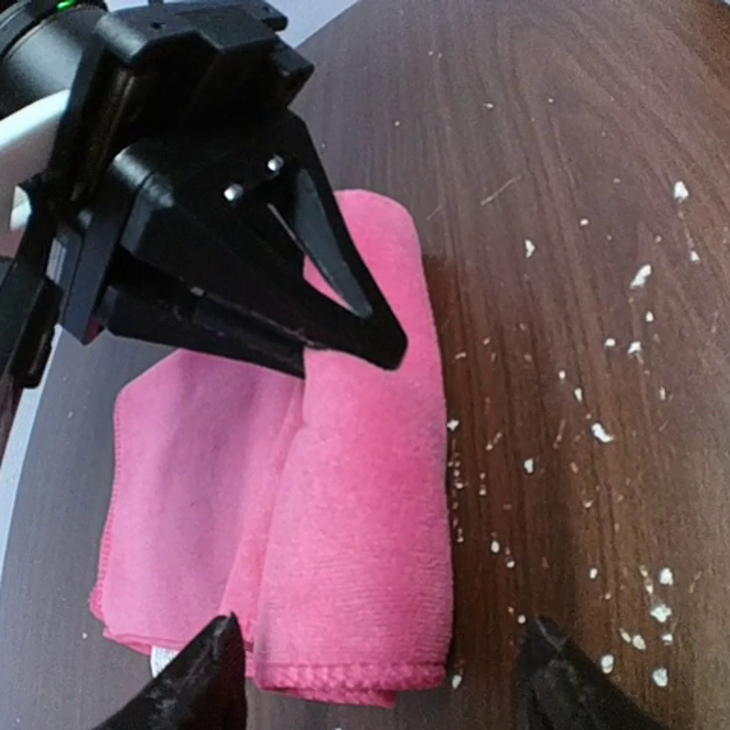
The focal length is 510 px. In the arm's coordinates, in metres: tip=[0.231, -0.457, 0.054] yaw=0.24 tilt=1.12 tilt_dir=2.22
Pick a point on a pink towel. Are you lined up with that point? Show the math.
Pink towel: at (279, 501)
Spot straight below the gripper: (405, 646)
Offset right in the image ≈ -0.029 m
Offset up in the image ≈ 0.035 m
Image right, in the arm's axes = (cos(yaw), sin(yaw)) = (cos(0.24), sin(0.24)) = (0.971, 0.238)
Image up, in the arm's axes = (-sin(yaw), cos(yaw)) = (-0.238, 0.971)
Move = offset right * image right + offset up * image up = -0.029 * (0.971, 0.238) + 0.035 * (-0.238, 0.971) = (-0.036, 0.027) m
Goal = tip + move = (0.231, -0.457) + (-0.036, 0.027) = (0.195, -0.430) m
Length of the move = sqrt((-0.036)^2 + 0.027^2) = 0.045 m
Lined up (within 0.02 m)? 0.045 >= 0.02, so no
